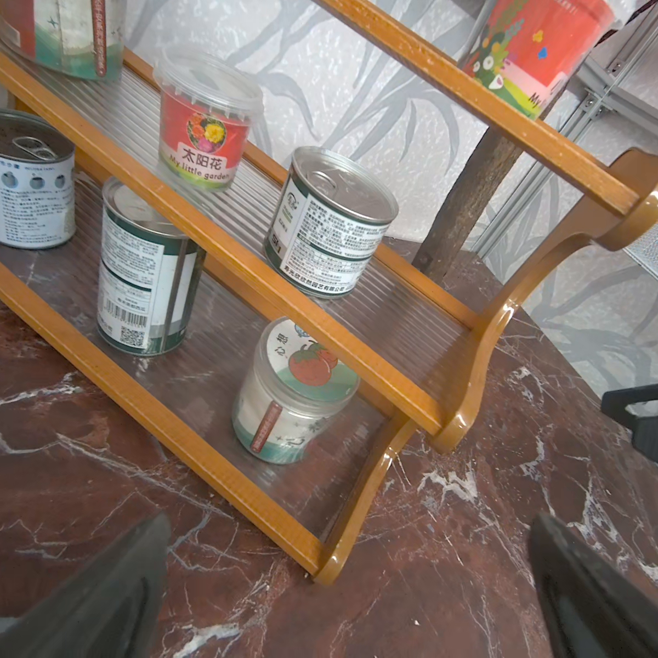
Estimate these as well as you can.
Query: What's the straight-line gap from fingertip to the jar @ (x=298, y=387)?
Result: About 17.1 centimetres.
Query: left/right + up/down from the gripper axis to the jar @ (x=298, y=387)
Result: 3.3 centimetres left, 6.6 centimetres down.
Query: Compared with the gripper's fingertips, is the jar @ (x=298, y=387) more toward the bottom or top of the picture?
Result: Top.
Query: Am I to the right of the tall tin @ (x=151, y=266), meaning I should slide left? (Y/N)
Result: Y.
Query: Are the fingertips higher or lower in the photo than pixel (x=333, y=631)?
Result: Higher.
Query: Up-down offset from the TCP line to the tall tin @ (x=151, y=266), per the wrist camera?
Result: 0.6 centimetres up.
